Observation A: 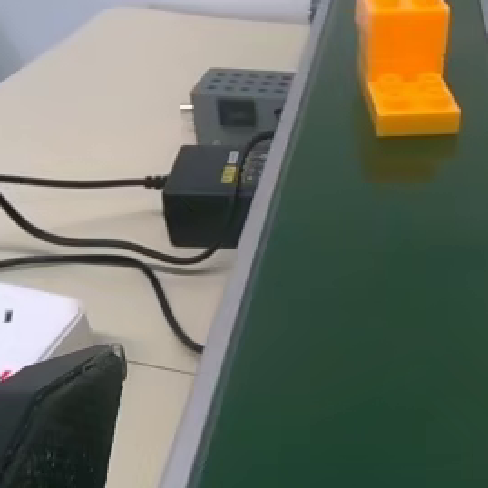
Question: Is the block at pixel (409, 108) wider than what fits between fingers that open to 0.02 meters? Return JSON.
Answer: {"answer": true}

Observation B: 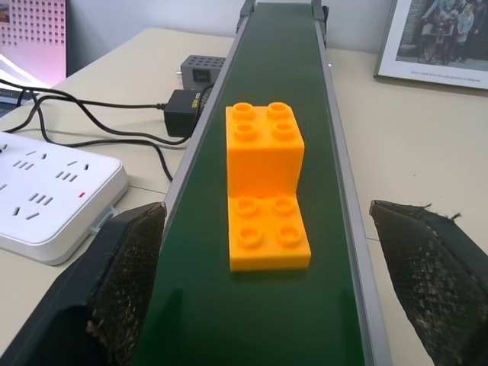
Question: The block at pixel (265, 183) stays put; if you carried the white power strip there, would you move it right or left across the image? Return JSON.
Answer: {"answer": "right"}

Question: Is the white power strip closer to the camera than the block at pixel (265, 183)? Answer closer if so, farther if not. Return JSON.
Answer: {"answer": "farther"}

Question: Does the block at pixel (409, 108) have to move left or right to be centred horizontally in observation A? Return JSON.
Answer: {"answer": "left"}

